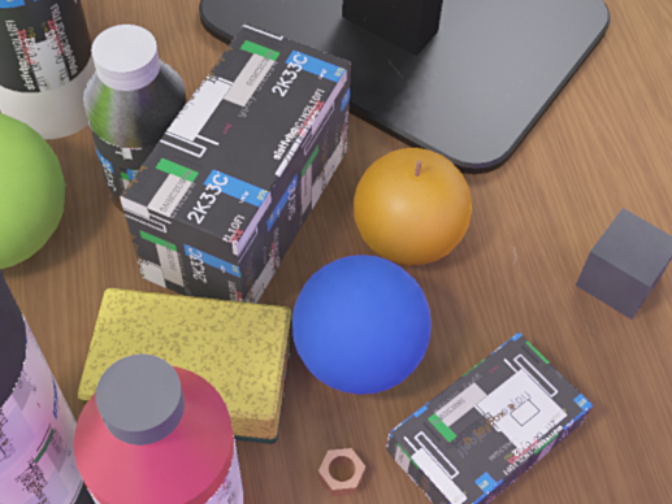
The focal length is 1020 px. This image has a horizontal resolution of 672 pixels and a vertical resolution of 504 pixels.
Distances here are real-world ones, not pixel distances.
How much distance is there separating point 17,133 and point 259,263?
0.135 meters

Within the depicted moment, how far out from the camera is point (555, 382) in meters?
0.490

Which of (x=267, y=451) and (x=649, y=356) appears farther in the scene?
(x=649, y=356)

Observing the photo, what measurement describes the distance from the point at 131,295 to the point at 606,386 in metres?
0.241

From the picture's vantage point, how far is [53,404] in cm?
39.0

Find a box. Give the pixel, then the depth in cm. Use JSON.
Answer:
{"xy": [488, 429], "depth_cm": 47.6}

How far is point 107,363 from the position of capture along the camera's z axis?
1.577ft

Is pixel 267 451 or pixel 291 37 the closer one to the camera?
pixel 267 451

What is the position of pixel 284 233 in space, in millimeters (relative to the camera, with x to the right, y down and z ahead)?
(-27, -10, 533)

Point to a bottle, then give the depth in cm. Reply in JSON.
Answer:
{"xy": [129, 103], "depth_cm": 49.1}

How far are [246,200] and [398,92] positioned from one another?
0.162 metres

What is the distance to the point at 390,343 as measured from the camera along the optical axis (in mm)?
463

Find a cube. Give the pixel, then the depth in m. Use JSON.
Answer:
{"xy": [627, 263], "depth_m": 0.515}

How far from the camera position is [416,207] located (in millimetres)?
507

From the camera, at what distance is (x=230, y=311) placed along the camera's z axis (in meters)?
0.497

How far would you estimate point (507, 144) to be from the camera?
1.916ft

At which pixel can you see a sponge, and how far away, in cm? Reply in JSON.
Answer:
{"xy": [203, 346], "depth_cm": 48.6}

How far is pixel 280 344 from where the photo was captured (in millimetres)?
488

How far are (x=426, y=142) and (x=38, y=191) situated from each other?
21.6cm

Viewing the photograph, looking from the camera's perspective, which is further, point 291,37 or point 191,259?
point 291,37

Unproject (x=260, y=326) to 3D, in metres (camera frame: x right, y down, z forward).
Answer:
(-0.036, 0.036, 0.493)
